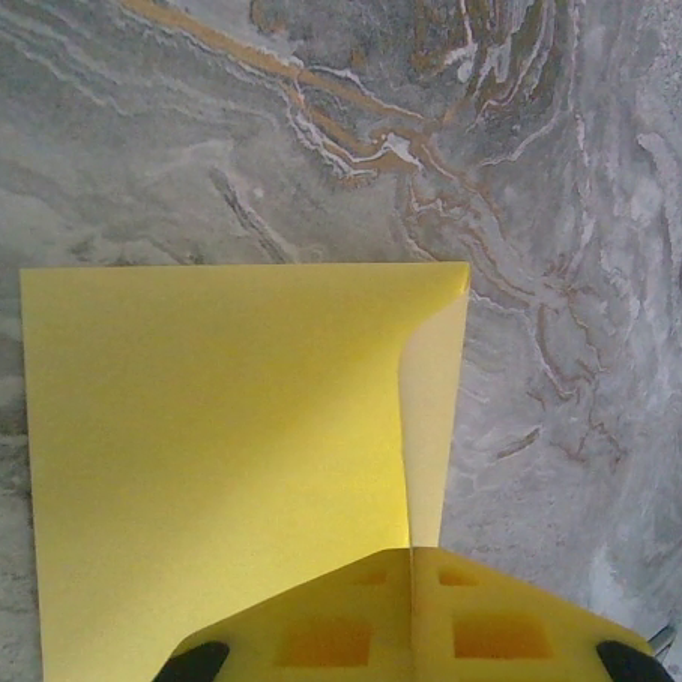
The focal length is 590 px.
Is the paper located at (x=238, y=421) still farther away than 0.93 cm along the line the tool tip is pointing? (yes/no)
Yes.
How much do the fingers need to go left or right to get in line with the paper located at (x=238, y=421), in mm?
31 to the left
